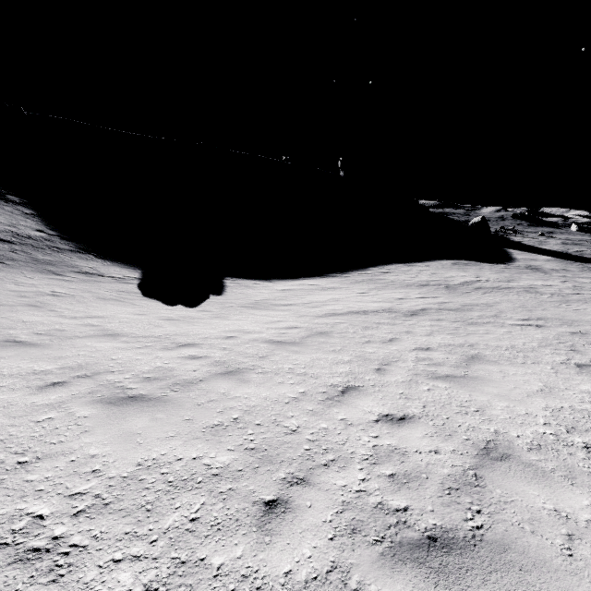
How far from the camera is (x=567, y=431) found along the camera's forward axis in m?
4.10

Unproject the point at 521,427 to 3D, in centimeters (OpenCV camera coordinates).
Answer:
(319, 186, 418)

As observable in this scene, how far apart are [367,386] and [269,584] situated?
371 cm

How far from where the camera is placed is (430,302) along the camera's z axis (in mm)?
15125

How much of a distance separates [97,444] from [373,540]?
305 centimetres

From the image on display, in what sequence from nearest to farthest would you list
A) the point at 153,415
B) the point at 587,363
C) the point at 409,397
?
the point at 153,415 < the point at 409,397 < the point at 587,363

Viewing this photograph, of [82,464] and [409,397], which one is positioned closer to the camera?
[82,464]

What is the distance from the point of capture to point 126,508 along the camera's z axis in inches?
101

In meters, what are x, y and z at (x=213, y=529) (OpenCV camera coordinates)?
(-0.67, 1.93, 2.44)

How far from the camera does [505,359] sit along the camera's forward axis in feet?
23.5

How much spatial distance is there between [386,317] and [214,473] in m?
10.2

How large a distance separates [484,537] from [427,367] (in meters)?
4.29

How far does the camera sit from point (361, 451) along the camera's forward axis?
140 inches

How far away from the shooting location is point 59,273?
1502 centimetres

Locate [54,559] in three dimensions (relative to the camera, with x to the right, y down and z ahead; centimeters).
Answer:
(-171, 187, 210)

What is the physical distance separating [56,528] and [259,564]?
64.0 inches

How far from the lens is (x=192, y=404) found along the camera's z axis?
4.35m

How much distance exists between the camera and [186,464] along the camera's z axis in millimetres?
3152

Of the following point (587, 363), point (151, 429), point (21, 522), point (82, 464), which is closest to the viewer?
point (21, 522)

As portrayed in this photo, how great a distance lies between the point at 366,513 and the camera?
265 centimetres

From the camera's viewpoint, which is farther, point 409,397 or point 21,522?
point 409,397

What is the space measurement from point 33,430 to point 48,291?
10.4 metres

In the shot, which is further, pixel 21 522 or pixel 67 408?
pixel 67 408
